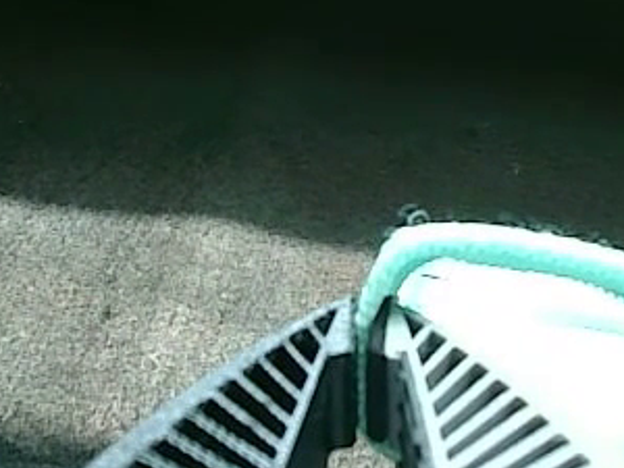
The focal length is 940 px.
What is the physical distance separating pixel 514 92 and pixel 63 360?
8.74 inches

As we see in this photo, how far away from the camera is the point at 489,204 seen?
379 millimetres

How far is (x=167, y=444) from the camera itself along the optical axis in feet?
0.339

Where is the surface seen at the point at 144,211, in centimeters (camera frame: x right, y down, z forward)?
(-6.7, -0.9, 39.8)

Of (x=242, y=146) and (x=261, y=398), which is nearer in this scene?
(x=261, y=398)

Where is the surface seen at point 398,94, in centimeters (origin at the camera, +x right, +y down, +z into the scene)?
(4.0, -6.5, 43.3)

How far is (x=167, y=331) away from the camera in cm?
35.5

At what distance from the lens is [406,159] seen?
40.2 centimetres

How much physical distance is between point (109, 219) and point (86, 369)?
0.072 metres

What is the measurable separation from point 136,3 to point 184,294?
0.198m

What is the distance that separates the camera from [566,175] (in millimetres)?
385

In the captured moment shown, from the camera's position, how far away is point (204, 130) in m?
0.429

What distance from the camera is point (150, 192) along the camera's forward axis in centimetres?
40.6

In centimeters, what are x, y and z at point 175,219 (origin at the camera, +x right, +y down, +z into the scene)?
(-5.4, -0.6, 39.3)

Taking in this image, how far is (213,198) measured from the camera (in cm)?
39.9

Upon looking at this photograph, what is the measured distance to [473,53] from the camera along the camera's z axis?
1.467 ft

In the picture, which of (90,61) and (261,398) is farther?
(90,61)

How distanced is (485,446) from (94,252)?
0.303 meters

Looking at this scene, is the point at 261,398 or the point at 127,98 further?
the point at 127,98

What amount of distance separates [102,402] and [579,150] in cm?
21.5

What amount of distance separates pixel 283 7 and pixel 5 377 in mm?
232
